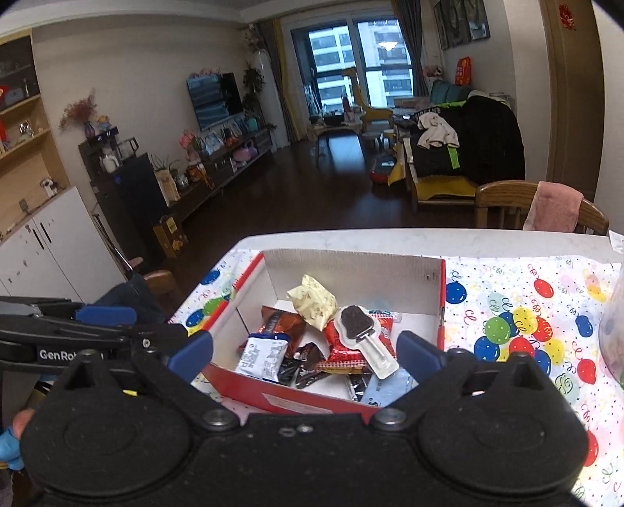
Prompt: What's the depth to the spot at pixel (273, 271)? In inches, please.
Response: 18.8 inches

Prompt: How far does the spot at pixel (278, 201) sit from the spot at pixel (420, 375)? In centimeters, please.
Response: 277.4 centimeters

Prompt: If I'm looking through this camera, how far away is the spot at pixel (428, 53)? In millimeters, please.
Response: 3245 millimeters

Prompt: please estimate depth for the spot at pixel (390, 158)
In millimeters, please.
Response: 2824 millimeters

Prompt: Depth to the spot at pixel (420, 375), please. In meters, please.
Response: 0.104 meters

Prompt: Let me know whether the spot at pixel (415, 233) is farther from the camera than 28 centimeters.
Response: yes

